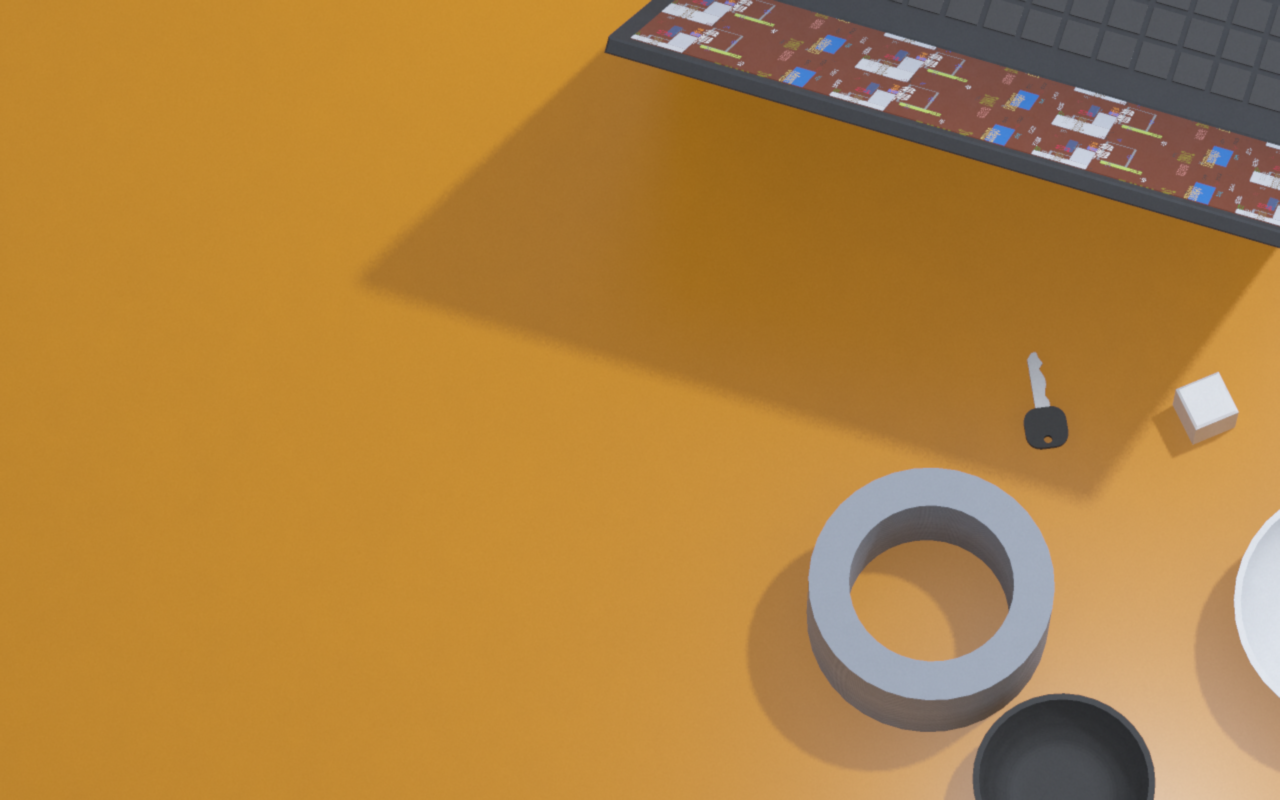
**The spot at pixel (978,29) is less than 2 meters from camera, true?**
no

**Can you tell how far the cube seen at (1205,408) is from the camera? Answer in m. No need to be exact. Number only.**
2.8

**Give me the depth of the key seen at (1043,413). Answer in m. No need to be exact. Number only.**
2.8

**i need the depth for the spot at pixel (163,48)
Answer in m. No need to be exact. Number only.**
2.8

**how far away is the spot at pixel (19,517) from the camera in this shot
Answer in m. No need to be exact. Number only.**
2.8

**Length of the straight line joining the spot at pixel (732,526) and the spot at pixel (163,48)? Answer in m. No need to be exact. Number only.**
0.4

